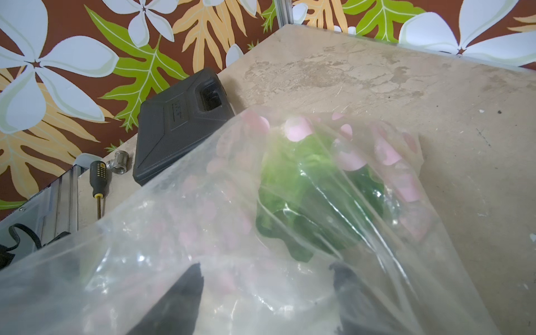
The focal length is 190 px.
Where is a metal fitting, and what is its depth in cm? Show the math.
Pixel: (119, 162)
Endpoints: (116, 173), (119, 150)
Apparent span = √((119 − 116)² + (173 − 150)²) = 23 px
True span ≈ 4.9 cm
Depth = focal length × true span ÷ apparent span = 190 × 4.9 ÷ 23 = 40.5 cm
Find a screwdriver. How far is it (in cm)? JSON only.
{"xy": [98, 174], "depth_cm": 40.2}
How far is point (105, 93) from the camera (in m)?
0.45
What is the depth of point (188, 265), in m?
0.23
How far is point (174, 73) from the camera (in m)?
0.52
